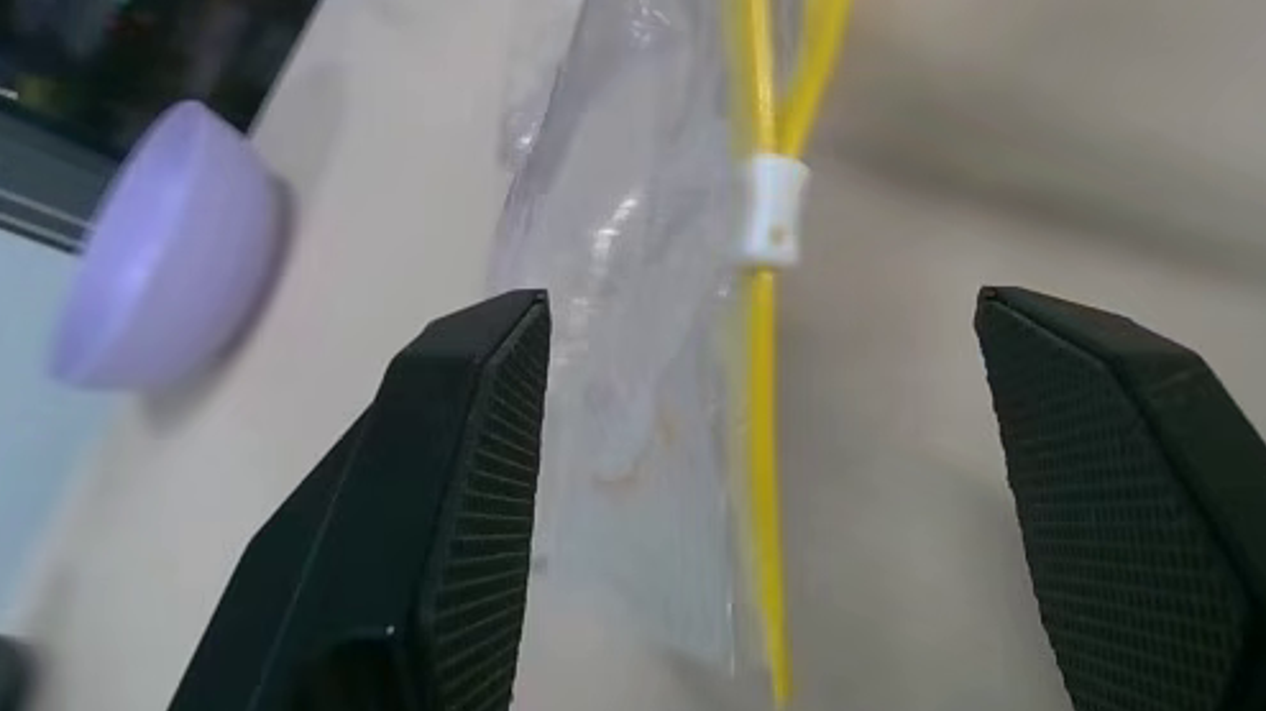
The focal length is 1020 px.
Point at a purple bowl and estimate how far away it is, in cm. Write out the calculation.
Pixel: (177, 259)
Edges: (123, 387), (234, 129)
Apparent size = √((234 - 123)² + (387 - 129)²) = 281 px
True size ≈ 11.5 cm
Depth = focal length × true size / apparent size = 1020 × 11.5 / 281 = 41.7 cm
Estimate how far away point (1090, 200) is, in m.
0.162
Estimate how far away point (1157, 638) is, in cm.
6.7
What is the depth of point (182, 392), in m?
0.461
